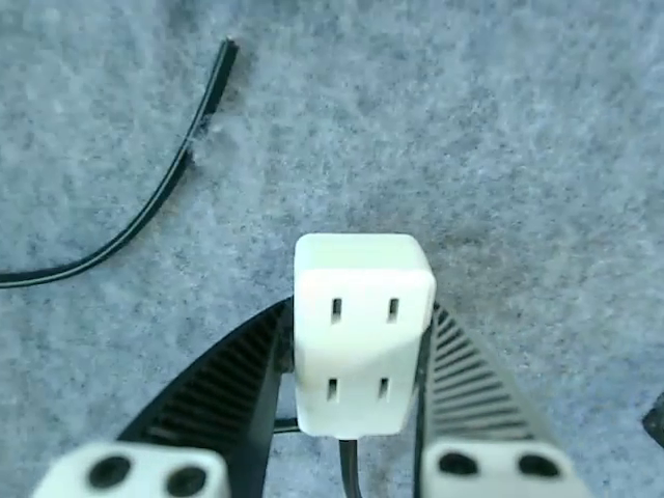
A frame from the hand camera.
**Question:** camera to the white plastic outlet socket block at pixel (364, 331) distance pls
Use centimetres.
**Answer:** Approximately 11.1 cm.

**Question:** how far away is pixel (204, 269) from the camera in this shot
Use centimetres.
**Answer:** Approximately 14.9 cm.

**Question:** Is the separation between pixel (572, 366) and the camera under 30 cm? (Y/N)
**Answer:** Y.

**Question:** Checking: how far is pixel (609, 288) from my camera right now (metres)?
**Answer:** Approximately 0.148 m.

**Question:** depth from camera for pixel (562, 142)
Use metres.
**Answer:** Approximately 0.129 m.

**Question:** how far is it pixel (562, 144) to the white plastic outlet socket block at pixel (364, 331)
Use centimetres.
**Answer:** Approximately 7.6 cm.

